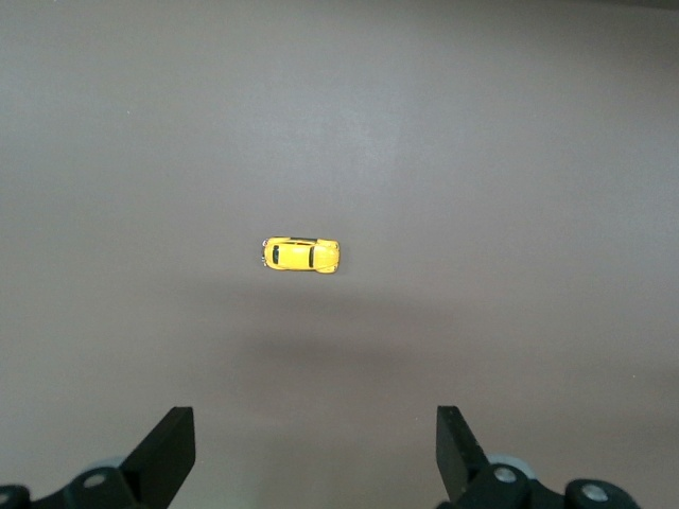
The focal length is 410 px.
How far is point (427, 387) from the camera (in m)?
0.627
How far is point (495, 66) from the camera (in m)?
0.565
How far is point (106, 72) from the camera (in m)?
0.565
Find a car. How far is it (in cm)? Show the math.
Pixel: (283, 253)
Opposite edges: (263, 252), (339, 257)
Apparent span = √((339 - 263)² + (257 - 252)²) = 76 px
Physical span ≈ 10.7 cm
Depth = focal length × physical span / apparent span = 410 × 10.7 / 76 = 57.7 cm
